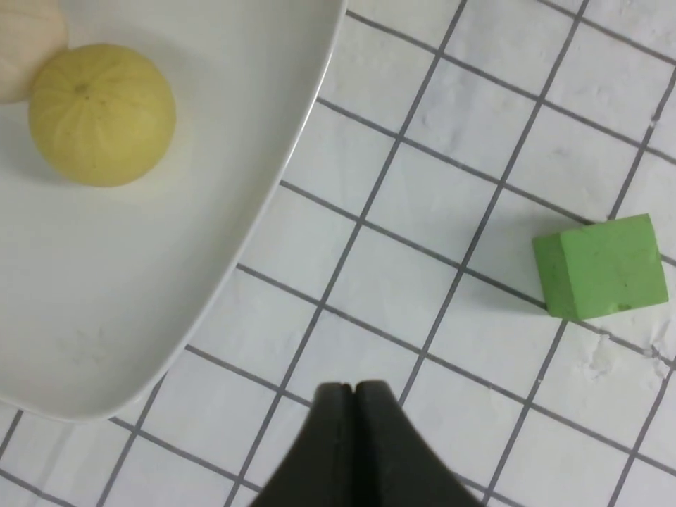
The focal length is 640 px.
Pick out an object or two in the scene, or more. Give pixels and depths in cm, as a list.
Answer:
- white-black tablecloth [353,233]: 26.2 cm
- plate [1,296]: 25.3 cm

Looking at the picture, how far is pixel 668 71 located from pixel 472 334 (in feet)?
0.447

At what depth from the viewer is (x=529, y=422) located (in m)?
0.258

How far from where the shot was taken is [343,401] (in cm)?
10.6

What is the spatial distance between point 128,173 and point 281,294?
7.6 centimetres

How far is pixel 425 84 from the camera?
268 millimetres

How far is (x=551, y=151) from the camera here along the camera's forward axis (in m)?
0.268

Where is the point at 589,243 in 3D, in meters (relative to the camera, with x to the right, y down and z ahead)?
(0.089, -0.003, 0.231)

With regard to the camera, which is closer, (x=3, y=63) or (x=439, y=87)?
(x=3, y=63)

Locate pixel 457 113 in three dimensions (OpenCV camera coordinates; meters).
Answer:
(0.049, -0.058, 0.268)

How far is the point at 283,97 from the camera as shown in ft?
0.844

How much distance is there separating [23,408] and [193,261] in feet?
0.272

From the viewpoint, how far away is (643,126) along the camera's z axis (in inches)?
10.61

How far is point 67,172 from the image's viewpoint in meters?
0.238

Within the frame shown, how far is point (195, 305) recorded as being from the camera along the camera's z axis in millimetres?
241

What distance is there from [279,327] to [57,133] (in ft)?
0.365
